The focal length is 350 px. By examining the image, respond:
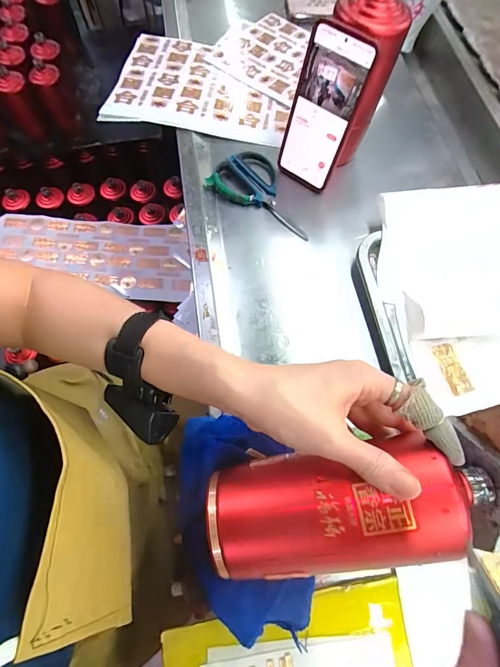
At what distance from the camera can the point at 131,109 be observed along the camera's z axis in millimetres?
539

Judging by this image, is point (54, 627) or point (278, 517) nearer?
point (54, 627)

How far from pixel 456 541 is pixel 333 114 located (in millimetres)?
448

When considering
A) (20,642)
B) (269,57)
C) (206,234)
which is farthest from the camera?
(269,57)

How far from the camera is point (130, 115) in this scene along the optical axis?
537 millimetres

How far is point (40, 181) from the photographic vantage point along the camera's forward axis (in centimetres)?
111.7

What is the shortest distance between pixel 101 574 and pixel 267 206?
1.444 feet

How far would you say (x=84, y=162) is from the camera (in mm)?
1078

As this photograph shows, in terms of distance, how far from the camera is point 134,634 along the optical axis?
36.7 centimetres

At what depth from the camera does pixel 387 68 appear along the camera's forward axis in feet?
1.361

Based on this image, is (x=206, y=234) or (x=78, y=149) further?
(x=78, y=149)

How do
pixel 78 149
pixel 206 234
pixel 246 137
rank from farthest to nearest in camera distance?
pixel 78 149 → pixel 246 137 → pixel 206 234

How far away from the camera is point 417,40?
2.209 feet

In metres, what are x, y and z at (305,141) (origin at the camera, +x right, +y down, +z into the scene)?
(0.072, -0.251, 0.463)

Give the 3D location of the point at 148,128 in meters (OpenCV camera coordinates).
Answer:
(-0.294, -0.590, 1.021)

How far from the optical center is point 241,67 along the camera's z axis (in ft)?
1.965

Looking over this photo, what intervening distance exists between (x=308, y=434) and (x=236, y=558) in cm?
10.7

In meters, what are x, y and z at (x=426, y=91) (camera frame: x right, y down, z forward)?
(0.357, -0.488, 0.720)

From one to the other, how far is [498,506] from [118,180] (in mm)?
1123

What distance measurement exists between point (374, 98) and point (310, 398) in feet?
1.354

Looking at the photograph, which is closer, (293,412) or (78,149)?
(293,412)

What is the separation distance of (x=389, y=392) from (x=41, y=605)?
0.226 m

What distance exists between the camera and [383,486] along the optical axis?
0.214 meters
